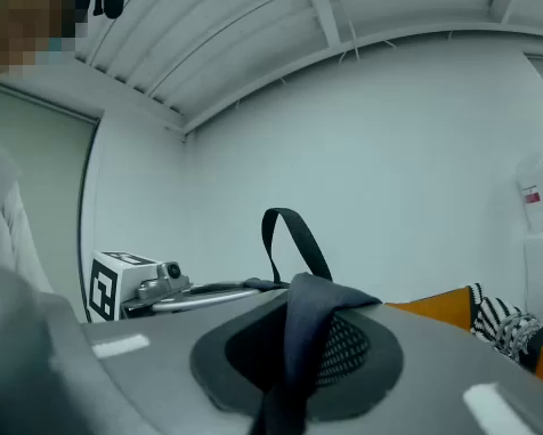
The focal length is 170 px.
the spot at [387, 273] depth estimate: 104.2 centimetres
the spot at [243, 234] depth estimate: 174.0 centimetres
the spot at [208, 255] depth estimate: 199.5 centimetres
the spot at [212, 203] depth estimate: 199.0 centimetres
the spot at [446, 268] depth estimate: 81.3 centimetres
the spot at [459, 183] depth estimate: 78.4 centimetres
